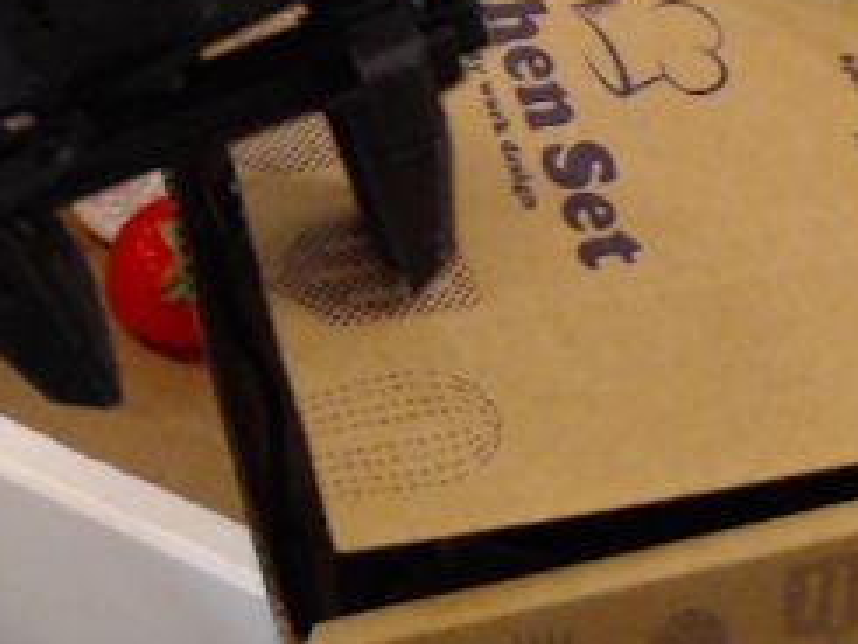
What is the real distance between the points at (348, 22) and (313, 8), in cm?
1.4
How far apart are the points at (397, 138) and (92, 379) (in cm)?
6.6
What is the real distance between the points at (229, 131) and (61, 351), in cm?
4.5
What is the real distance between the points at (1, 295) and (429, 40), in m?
0.075
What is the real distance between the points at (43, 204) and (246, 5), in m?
0.048
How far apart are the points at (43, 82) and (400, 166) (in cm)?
5.7
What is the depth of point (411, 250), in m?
0.340
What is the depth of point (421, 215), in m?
0.334
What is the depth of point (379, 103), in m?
0.313
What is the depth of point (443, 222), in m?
0.336
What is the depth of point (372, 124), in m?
0.316
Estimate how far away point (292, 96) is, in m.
0.321
